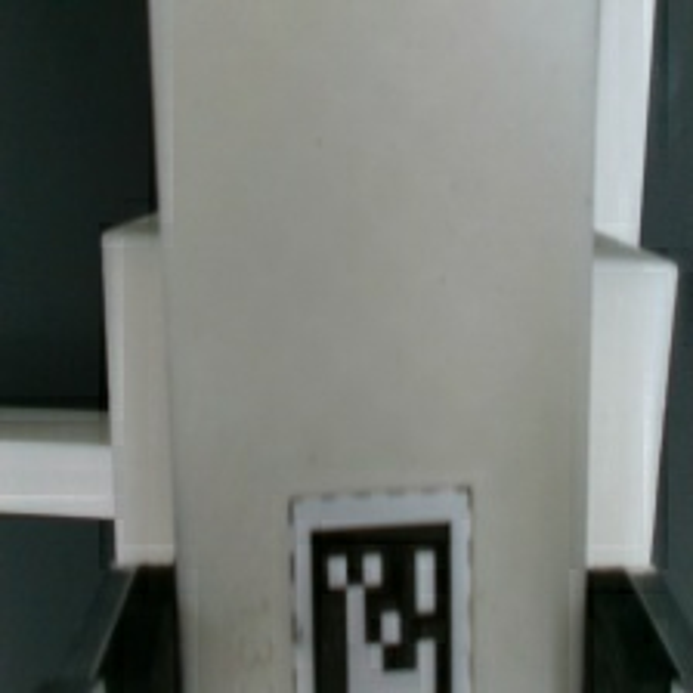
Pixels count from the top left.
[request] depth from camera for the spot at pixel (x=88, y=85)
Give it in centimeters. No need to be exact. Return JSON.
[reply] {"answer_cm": 23}
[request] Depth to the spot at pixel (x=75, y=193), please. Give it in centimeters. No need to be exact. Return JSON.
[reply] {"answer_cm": 24}
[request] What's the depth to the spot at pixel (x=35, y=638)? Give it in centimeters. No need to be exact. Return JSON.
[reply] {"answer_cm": 26}
